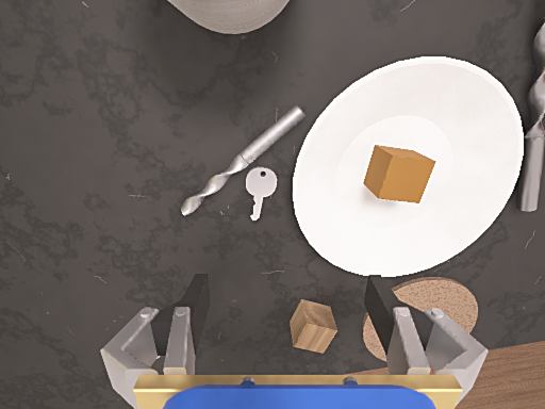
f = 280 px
Operator: distance camera the key at 260,186
Robot: Around 191 mm.
Operator: please estimate depth for the surface at 414,67
Robot: 149 mm from the camera.
Operator: Is it more than 80 mm from the camera to the cube at 398,174?
Robot: yes
Operator: How much deeper does the surface at 82,356 sit in the image than the plate at 419,120?
Robot: Around 76 mm, I think.
Operator: Tell me the distance between the camera and the surface at 251,37.
Robot: I'd estimate 157 mm.
